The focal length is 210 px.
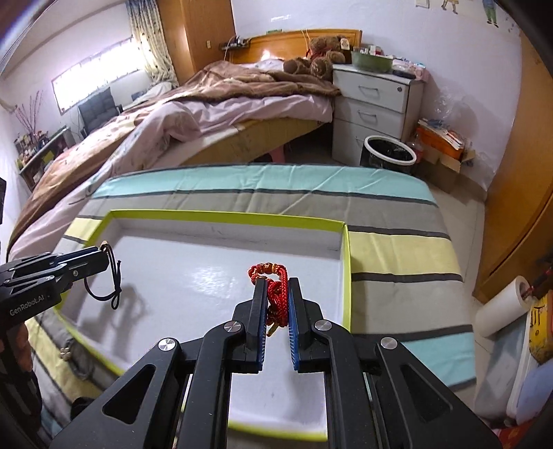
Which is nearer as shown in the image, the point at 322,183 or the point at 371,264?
the point at 371,264

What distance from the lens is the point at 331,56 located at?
80.3 centimetres

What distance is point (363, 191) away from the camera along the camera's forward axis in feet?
0.75

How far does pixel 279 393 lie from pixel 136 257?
0.640 feet

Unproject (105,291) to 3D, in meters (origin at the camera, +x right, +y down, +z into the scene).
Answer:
(-0.186, 0.065, 0.171)

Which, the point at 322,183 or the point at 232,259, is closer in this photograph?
the point at 232,259

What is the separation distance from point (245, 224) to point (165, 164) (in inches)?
23.25

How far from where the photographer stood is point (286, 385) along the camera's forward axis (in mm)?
114

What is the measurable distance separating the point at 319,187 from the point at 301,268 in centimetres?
10.8

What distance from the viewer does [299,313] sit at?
0.271 feet

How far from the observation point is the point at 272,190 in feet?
0.80

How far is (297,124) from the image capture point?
2.924 ft

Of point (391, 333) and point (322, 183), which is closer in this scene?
point (391, 333)

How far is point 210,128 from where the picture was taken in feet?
2.27

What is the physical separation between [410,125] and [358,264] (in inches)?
42.32

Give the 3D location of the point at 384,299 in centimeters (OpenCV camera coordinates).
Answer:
(8.6, 5.4, 14.6)

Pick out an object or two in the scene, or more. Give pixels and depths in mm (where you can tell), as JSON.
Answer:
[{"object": "unmade bed", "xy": [214, 103], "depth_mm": 730}, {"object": "black bin", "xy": [388, 155]}, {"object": "curtained window", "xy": [93, 79]}, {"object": "brown teddy bear", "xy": [321, 55]}, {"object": "wooden headboard", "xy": [276, 45]}]

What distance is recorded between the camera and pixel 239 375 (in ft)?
0.40
